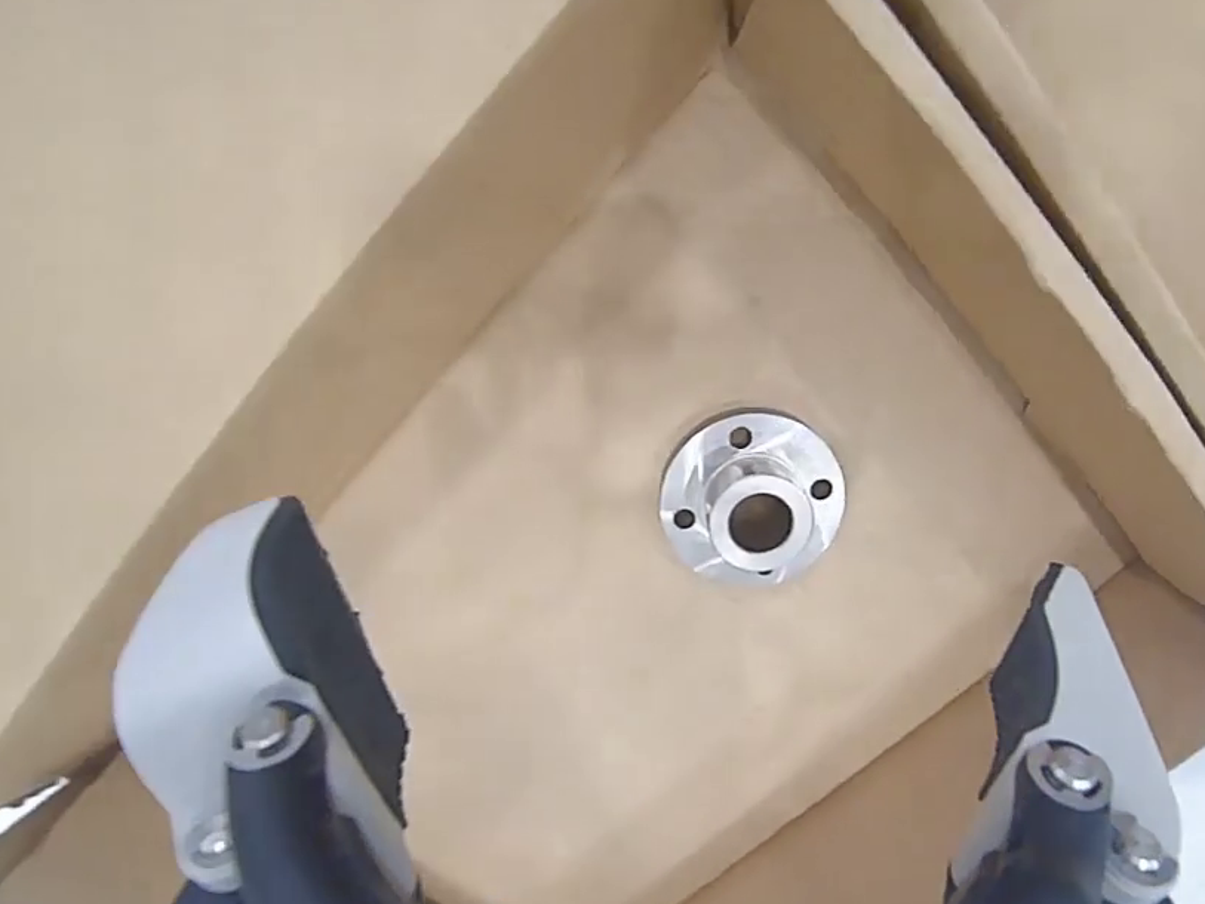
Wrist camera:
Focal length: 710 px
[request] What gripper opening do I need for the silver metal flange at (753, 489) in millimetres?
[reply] 56 mm, roughly.
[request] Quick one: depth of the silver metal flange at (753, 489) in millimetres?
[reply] Looks like 196 mm.
